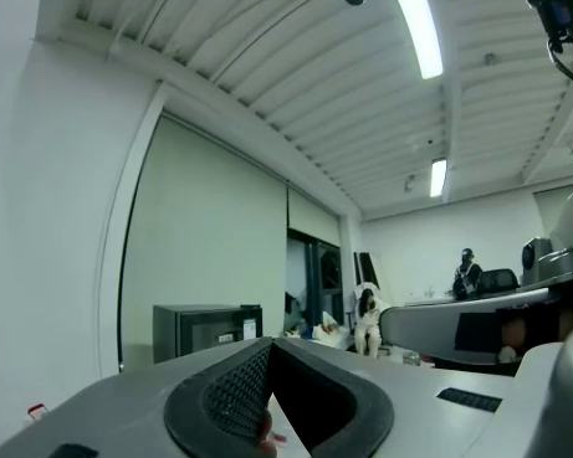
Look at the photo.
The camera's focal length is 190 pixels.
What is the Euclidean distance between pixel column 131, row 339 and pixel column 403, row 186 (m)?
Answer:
Approx. 4.6 meters
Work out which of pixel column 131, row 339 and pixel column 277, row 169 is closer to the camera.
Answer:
Pixel column 131, row 339
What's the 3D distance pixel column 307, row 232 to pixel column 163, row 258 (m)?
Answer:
Approx. 2.2 meters
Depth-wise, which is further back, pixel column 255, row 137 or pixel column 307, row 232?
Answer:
Pixel column 307, row 232
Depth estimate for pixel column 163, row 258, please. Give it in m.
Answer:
Approx. 1.2 meters
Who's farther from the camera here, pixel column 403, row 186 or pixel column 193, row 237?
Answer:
Pixel column 403, row 186
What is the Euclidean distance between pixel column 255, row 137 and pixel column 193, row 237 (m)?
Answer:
Approx. 1.4 meters
